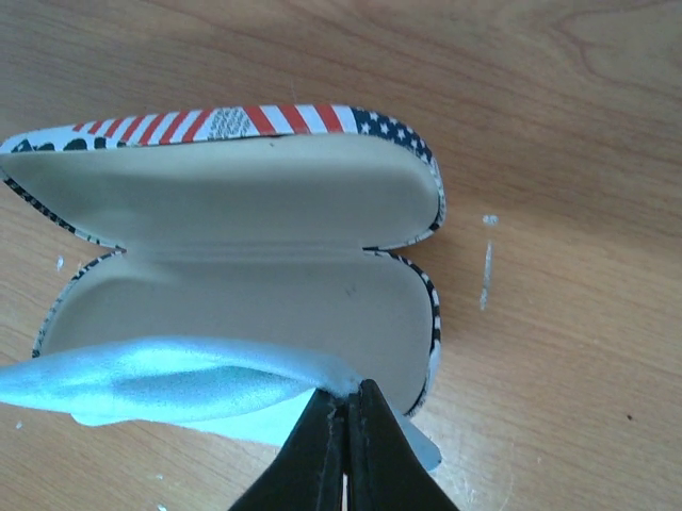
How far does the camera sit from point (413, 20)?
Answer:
140 millimetres
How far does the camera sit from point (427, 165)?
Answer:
108 millimetres
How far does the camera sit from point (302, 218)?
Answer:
150 millimetres
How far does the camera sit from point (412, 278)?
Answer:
138 millimetres
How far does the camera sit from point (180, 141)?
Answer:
116 millimetres
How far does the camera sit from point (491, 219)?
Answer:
142 millimetres
